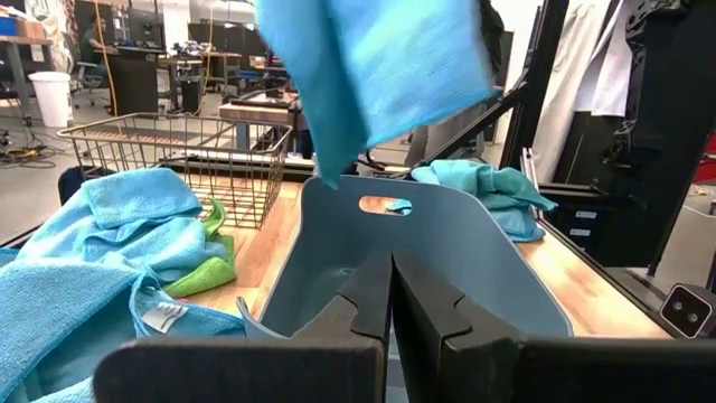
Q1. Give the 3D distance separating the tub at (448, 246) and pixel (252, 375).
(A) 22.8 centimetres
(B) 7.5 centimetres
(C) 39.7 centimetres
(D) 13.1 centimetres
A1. (C) 39.7 centimetres

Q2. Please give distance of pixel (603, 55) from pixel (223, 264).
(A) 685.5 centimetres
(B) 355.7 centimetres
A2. (B) 355.7 centimetres

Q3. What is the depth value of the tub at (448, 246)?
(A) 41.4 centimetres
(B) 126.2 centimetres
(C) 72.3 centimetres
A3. (A) 41.4 centimetres

